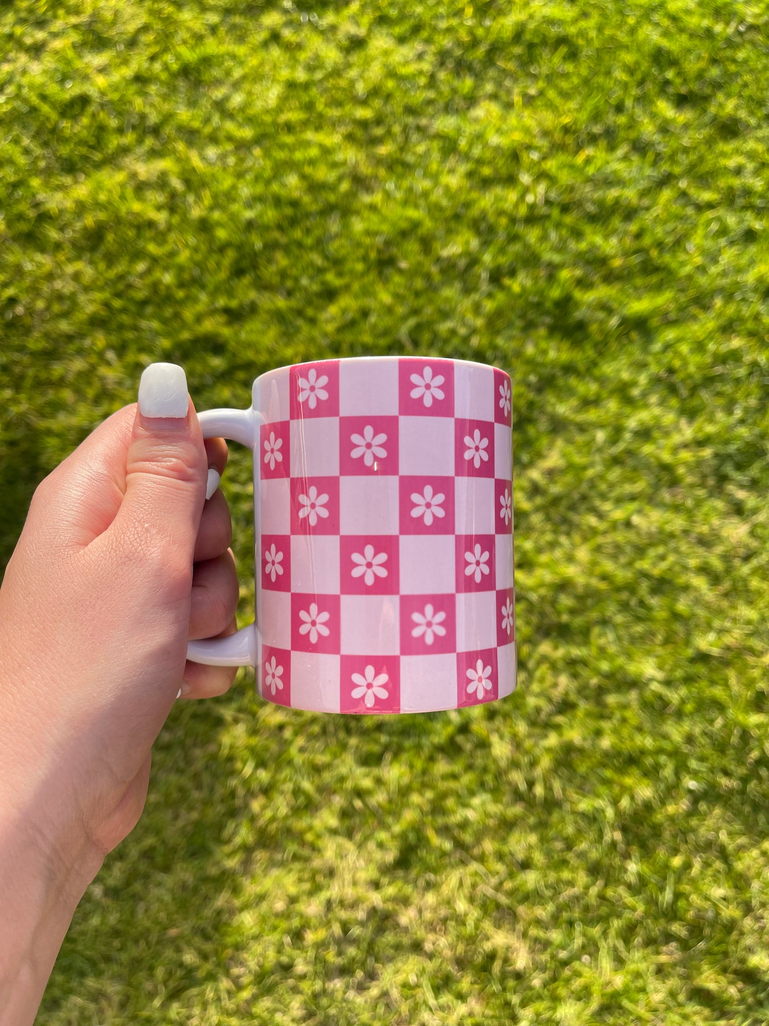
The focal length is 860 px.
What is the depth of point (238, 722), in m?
0.351
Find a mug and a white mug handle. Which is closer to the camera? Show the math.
Mug: pixel (378, 534), depth ≈ 21.9 cm
White mug handle: pixel (246, 635), depth ≈ 25.5 cm
Comparison: 21.9 < 25.5
Closer: mug
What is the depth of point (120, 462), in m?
0.261
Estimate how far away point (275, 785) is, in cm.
34.9
